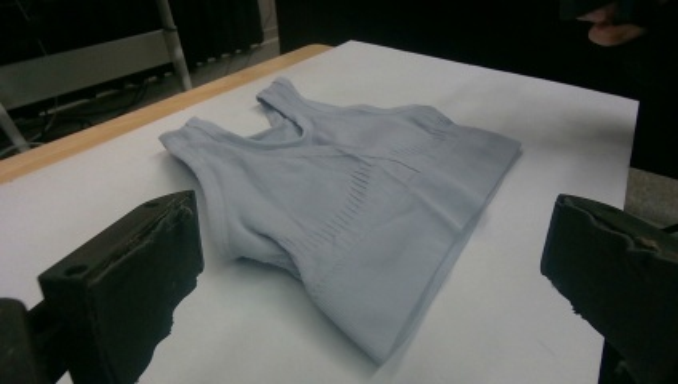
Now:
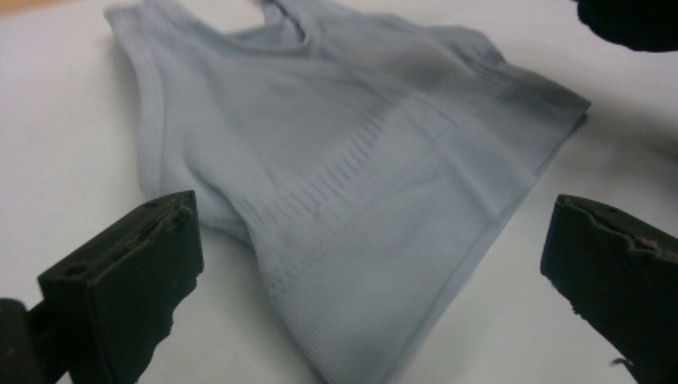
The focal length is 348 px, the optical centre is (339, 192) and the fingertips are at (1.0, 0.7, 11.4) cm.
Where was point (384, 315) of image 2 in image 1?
[389, 300]
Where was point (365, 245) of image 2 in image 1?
[370, 258]
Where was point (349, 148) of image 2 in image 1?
[348, 198]
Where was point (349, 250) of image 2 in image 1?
[359, 262]
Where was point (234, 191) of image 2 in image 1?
[278, 234]
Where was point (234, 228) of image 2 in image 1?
[281, 260]
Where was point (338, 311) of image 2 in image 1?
[358, 299]
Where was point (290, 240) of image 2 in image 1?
[319, 260]
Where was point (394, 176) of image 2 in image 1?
[382, 212]
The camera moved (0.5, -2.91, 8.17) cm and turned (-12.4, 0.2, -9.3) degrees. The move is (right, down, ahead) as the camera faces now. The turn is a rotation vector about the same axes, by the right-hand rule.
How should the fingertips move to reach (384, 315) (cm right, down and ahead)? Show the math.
Match in image 1: (389, 300)
Lens distortion: small
Without the rotation = (389, 300) rotated by (12.4, -0.2, 9.3) degrees = (374, 228)
Parallax in y = 228 − 315 = -87 px
Pixels from centre = 228 − 192 = 36 px
Depth = (focal length × move down − pixels from centre × move ahead) / parallax = (348 × (-2.91) − 36 × 8.17) / (-87) = (-1012.68 − 294.12) / (-87) = -1306.8 / (-87) = 15.0 cm
Right of the camera = (x − centre x) × depth / focal length = (384 − 339) × 15.0 / 348 = 1.9 cm
Down from the camera = (y − centre y) × depth / focal length = (315 − 192) × 15.0 / 348 = 5.3 cm
Offset = (right, down, depth) − fingertips = (1.9, 5.3, 15.0) − (1.0, 0.7, 11.4) = (0.9, 4.6, 3.6) cm
Is that point where the fingertips would close? no
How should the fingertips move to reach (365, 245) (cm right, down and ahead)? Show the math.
Match in image 1: (370, 258)
Lens distortion: small
Without the rotation = (370, 258) rotated by (12.4, -0.2, 9.3) degrees = (363, 186)
Parallax in y = 186 − 245 = -59 px
Pixels from centre = 186 − 192 = -6 px
Depth = (focal length × move down − pixels from centre × move ahead) / parallax = (348 × (-2.91) − (-6) × 8.17) / (-59) = (-1012.68 − (-49.02)) / (-59) = -963.66 / (-59) = 16.3 cm
Right of the camera = (x − centre x) × depth / focal length = (365 − 339) × 16.3 / 348 = 1.2 cm
Down from the camera = (y − centre y) × depth / focal length = (245 − 192) × 16.3 / 348 = 2.5 cm
Offset = (right, down, depth) − fingertips = (1.2, 2.5, 16.3) − (1.0, 0.7, 11.4) = (0.2, 1.8, 4.9) cm
Is that point where the fingertips would close? no
